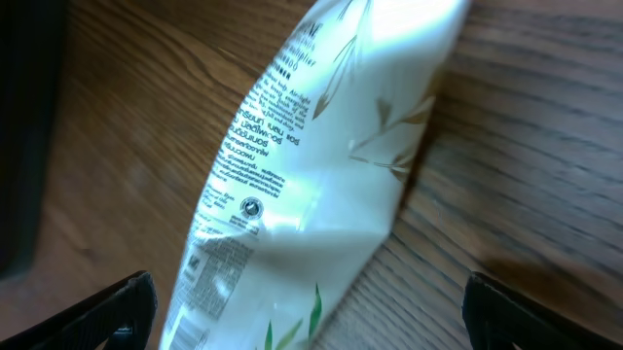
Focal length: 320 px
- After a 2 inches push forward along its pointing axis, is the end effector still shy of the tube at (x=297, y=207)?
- no
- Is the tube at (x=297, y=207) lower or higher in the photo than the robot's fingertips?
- higher
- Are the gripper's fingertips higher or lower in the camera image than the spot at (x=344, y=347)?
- higher
